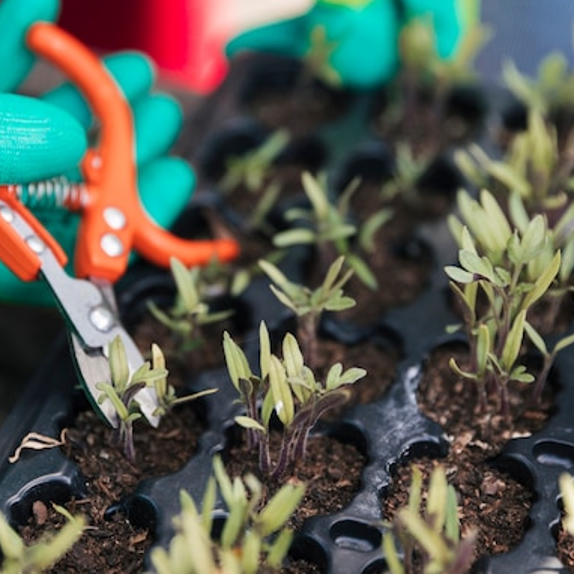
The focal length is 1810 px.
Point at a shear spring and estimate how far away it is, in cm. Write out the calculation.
Position in the image: (51, 194)
Edge pixels: (12, 191), (86, 194)
Size in the image = sqrt((86 - 12)**2 + (194 - 191)**2) = 74 px
True size ~ 2.6 cm
Distance from the camera = focal length * true size / size in the image = 1810 * 2.6 / 74 = 63.6 cm
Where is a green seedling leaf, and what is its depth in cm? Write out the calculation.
Position in the image: (280, 508)
Edge pixels: (259, 532), (301, 483)
Size in the image = sqrt((301 - 259)**2 + (532 - 483)**2) = 65 px
True size ~ 2.0 cm
Distance from the camera = focal length * true size / size in the image = 1810 * 2.0 / 65 = 55.7 cm
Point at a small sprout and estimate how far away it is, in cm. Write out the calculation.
Position in the image: (508, 286)
Edge pixels: (505, 415), (514, 199)
Size in the image = sqrt((514 - 505)**2 + (415 - 199)**2) = 216 px
True size ~ 7.3 cm
Distance from the camera = focal length * true size / size in the image = 1810 * 7.3 / 216 = 61.2 cm
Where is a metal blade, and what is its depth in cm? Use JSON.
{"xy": [87, 323], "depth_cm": 61.6}
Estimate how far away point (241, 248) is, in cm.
72.1
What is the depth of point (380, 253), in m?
0.720
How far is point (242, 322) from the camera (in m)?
0.682
